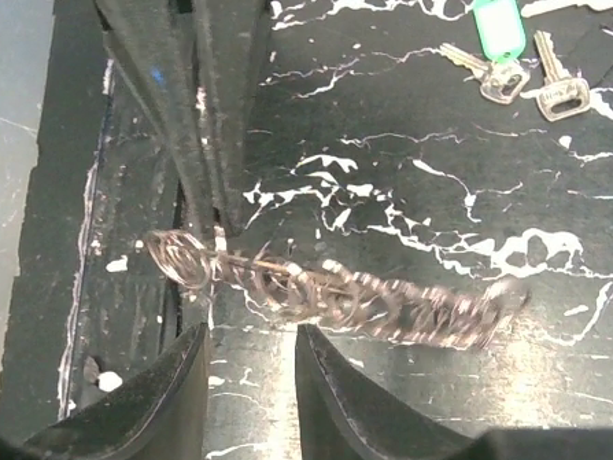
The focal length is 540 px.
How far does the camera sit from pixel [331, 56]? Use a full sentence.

Looking through the camera, pixel [331, 56] is about 13.7in away.

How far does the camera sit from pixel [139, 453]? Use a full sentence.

Looking through the camera, pixel [139, 453] is about 2.4in away.

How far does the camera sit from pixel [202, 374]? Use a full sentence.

Looking through the camera, pixel [202, 374] is about 4.9in away.

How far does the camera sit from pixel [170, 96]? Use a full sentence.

Looking through the camera, pixel [170, 96] is about 5.2in away.

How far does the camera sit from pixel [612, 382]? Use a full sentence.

Looking through the camera, pixel [612, 382] is about 10.7in away.

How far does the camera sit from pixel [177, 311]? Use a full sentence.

Looking through the camera, pixel [177, 311] is about 13.2in away.

